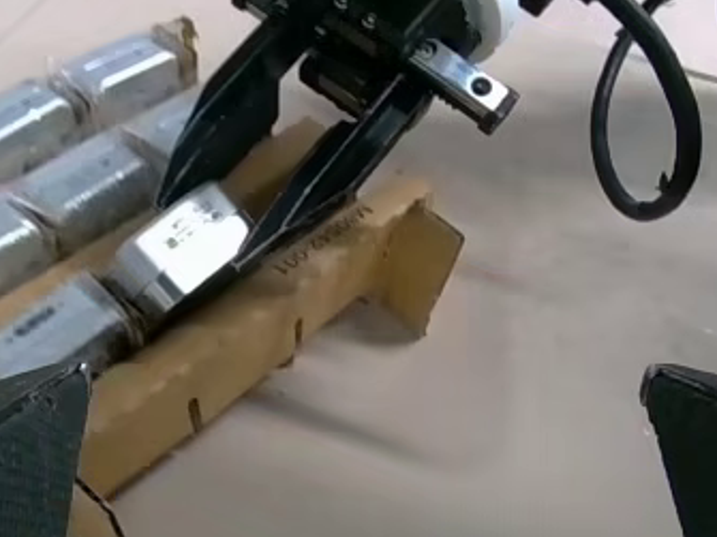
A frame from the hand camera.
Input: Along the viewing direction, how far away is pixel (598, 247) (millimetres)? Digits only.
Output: 327
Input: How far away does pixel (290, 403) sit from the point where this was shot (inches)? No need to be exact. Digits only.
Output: 10
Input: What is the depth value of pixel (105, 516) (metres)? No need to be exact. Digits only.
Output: 0.20
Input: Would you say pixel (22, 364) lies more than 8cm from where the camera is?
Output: yes
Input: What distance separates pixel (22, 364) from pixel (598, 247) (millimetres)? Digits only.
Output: 215
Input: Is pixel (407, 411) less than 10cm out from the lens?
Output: no
